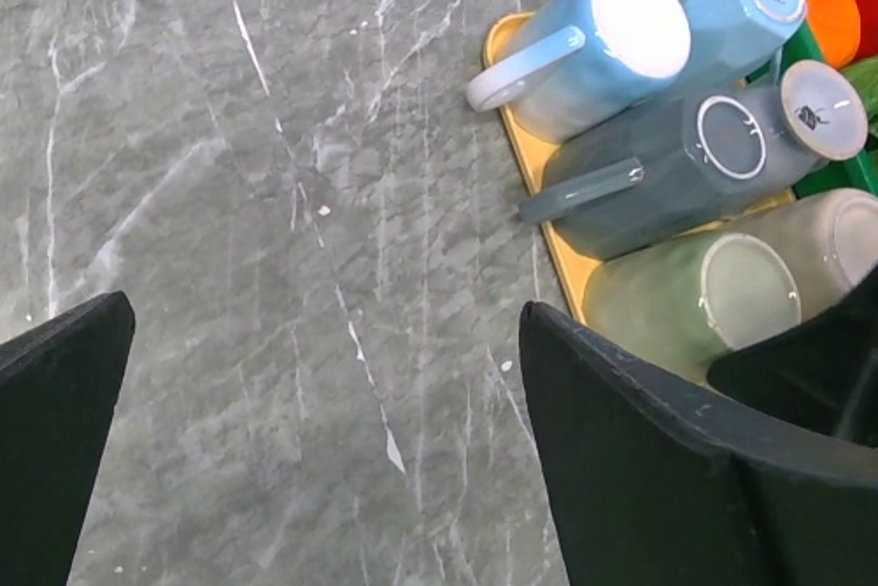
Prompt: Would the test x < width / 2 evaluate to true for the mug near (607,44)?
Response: No.

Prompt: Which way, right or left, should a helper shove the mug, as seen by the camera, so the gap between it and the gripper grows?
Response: Right.

